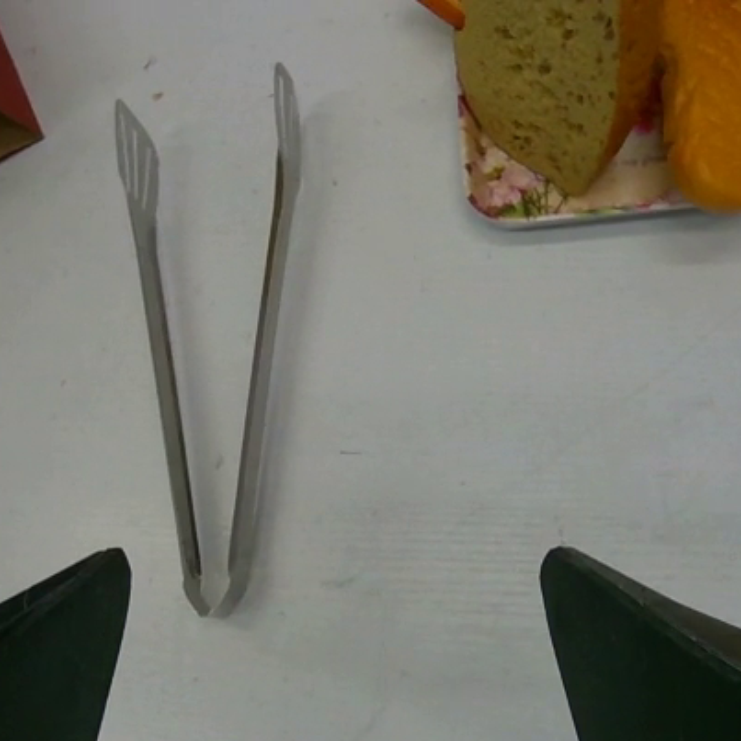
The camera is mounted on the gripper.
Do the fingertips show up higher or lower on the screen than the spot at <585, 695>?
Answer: The fingertips are higher in the photo.
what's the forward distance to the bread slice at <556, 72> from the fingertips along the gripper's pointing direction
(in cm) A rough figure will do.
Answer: 22 cm.
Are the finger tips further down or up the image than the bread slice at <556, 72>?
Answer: The finger tips are further down in the image.
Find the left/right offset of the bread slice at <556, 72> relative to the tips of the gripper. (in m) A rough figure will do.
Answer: Maybe 0.09 m right.
